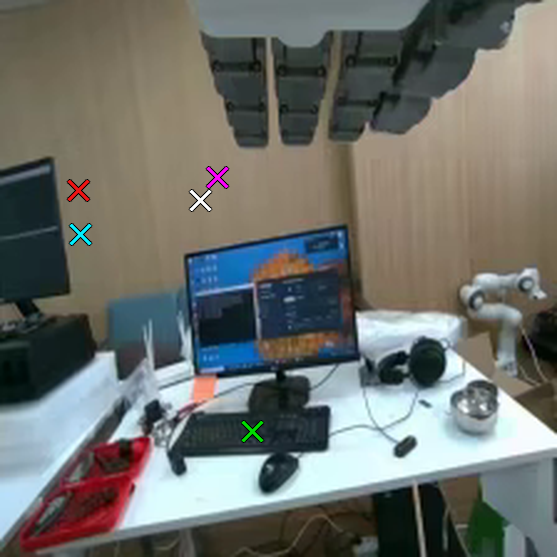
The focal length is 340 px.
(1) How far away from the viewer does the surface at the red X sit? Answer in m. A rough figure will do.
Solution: 2.5
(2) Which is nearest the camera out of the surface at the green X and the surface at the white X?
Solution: surface at the green X
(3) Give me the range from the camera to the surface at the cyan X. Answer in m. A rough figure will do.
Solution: 2.6
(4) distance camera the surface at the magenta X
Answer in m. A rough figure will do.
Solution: 2.6
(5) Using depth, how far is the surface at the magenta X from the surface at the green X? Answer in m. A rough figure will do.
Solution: 1.9
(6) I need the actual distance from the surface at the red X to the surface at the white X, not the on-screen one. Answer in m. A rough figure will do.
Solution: 0.9
